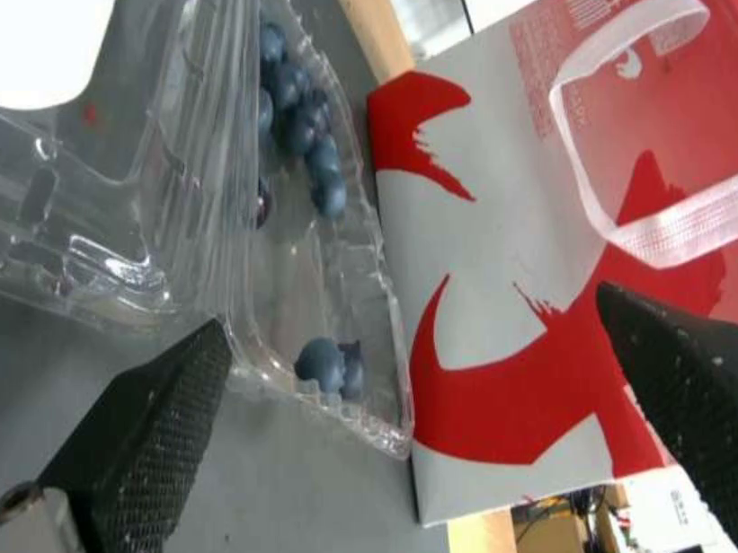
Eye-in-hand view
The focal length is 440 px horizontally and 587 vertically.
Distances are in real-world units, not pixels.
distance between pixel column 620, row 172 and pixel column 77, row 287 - 292 mm
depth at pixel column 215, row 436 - 165 mm
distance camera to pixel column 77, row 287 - 129 mm
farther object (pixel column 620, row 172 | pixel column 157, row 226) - Pixel column 620, row 172
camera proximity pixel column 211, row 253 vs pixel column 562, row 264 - Pixel column 211, row 253
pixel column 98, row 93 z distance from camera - 149 mm
